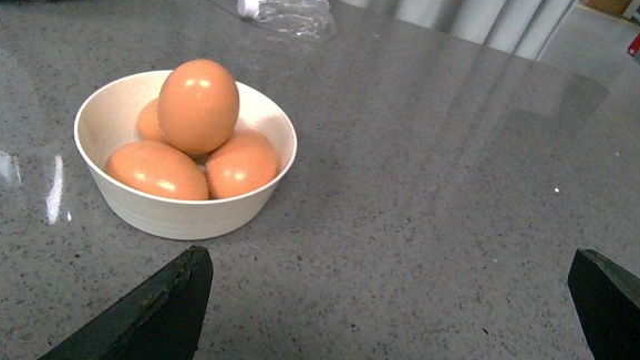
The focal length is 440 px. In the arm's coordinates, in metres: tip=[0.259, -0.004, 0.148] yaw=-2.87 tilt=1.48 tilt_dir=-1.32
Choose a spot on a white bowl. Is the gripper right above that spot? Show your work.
White bowl: at (104, 127)
Spot straight below the gripper: below the picture
Error right in the picture ≈ -0.130 m
Error up in the picture ≈ 0.146 m
Picture right, in the arm's axes = (cos(yaw), sin(yaw)) = (cos(-2.87), sin(-2.87)) = (-0.963, -0.268)
Picture up, in the arm's axes = (-sin(yaw), cos(yaw)) = (0.268, -0.963)
Move = error right × picture right + error up × picture up = -0.130 × (-0.963, -0.268) + 0.146 × (0.268, -0.963) = (0.164, -0.106) m
Goal = tip + move = (0.259, -0.004) + (0.164, -0.106) = (0.423, -0.110) m
Distance to move = √(0.164² + (-0.106)²) = 0.195 m
Lined up (within 0.02 m)? 0.195 ≥ 0.02, so no
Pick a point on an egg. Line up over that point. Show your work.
Egg: at (197, 105)
Spot straight below the gripper: below the picture
Error right in the picture ≈ -0.075 m
Error up in the picture ≈ 0.133 m
Picture right, in the arm's axes = (cos(yaw), sin(yaw)) = (cos(-2.87), sin(-2.87)) = (-0.963, -0.268)
Picture up, in the arm's axes = (-sin(yaw), cos(yaw)) = (0.268, -0.963)
Move = error right × picture right + error up × picture up = -0.075 × (-0.963, -0.268) + 0.133 × (0.268, -0.963) = (0.108, -0.108) m
Goal = tip + move = (0.259, -0.004) + (0.108, -0.108) = (0.367, -0.112) m
Distance to move = √(0.108² + (-0.108)²) = 0.153 m
Lined up before moving (within 0.02 m)? 0.153 ≥ 0.02, so no
